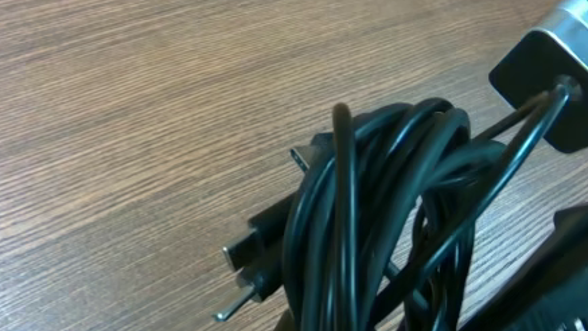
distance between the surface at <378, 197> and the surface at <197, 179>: 0.190 metres.
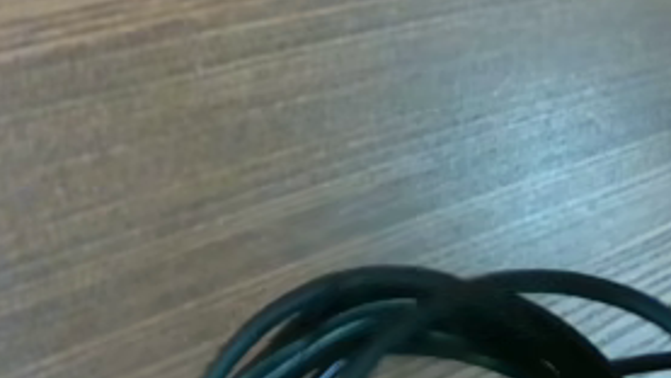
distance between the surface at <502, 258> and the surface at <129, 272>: 0.124 metres.
